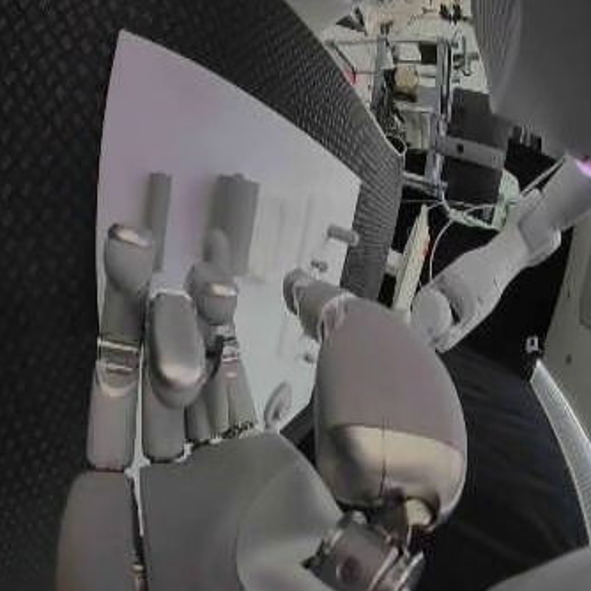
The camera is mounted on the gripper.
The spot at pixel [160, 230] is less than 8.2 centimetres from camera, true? no
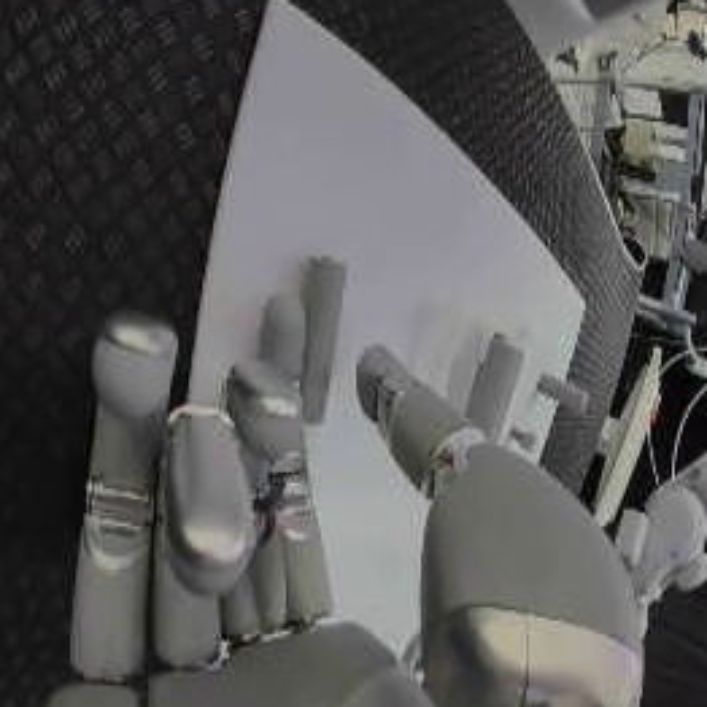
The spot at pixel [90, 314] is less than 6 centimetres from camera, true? no
